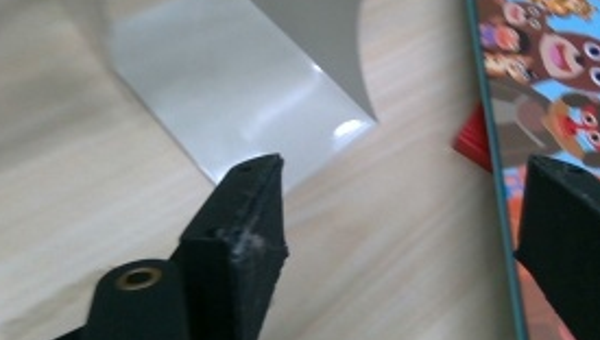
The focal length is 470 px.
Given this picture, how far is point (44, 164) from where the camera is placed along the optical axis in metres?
0.23

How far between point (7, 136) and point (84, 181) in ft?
0.15

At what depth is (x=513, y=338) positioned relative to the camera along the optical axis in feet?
0.65

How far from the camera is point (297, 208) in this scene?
0.23 m

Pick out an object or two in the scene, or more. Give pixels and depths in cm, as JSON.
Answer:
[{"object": "red book", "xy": [472, 136], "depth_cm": 23.5}]

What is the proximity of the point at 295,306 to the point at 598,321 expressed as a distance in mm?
147

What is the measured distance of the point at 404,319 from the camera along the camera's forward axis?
202 mm

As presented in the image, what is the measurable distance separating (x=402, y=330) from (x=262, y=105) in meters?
0.13

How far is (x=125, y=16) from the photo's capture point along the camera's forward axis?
27.3 centimetres

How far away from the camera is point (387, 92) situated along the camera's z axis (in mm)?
259

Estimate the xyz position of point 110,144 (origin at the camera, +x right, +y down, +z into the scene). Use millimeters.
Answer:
(-89, -12, 238)

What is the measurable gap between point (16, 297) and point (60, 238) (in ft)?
0.09

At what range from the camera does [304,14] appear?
0.804 feet

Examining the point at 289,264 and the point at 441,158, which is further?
the point at 441,158

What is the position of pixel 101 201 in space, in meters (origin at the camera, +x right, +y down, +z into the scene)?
(-0.087, 0.014, 0.224)

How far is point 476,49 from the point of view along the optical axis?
240 mm

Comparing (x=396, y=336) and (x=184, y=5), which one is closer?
(x=396, y=336)

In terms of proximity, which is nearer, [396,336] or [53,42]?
[396,336]
